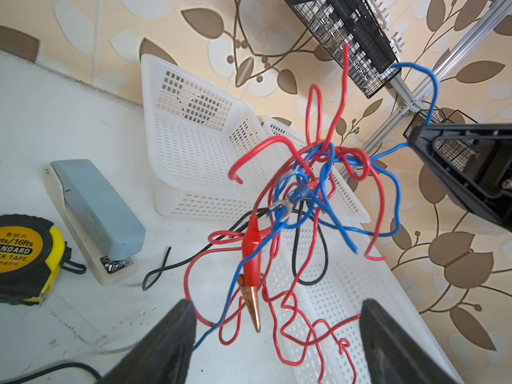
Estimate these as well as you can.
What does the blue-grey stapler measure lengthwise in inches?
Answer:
5.7 in
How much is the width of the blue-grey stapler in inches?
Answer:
2.7 in
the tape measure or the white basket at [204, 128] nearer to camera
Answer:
the tape measure
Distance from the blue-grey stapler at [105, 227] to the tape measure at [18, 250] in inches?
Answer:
2.5 in
